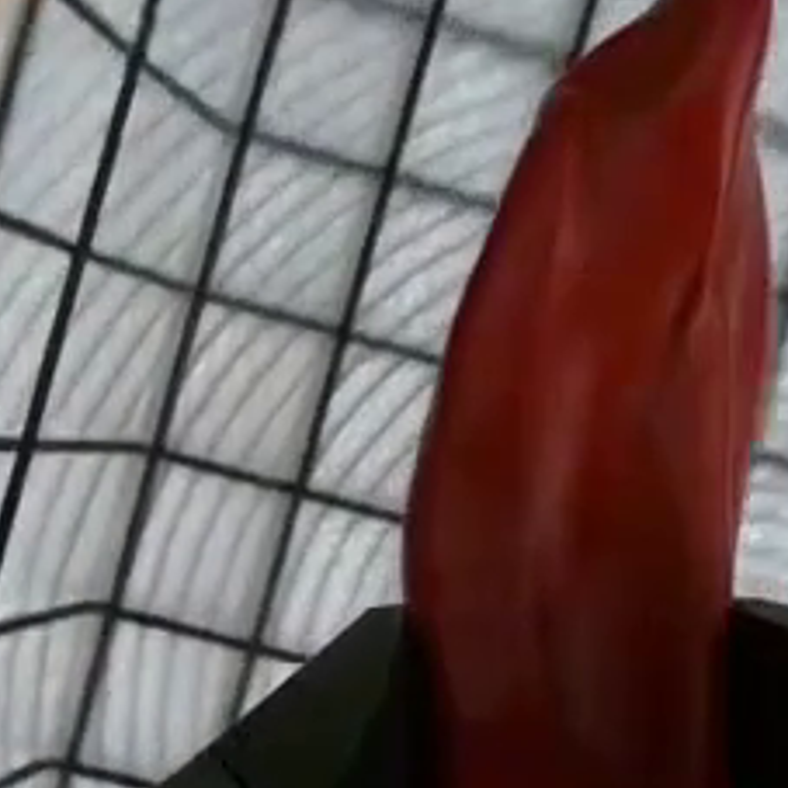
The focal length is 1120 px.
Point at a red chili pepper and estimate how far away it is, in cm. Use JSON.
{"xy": [595, 421], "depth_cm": 9.4}
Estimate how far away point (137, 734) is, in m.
0.193
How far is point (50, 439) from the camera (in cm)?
18.8
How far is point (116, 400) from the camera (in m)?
0.189
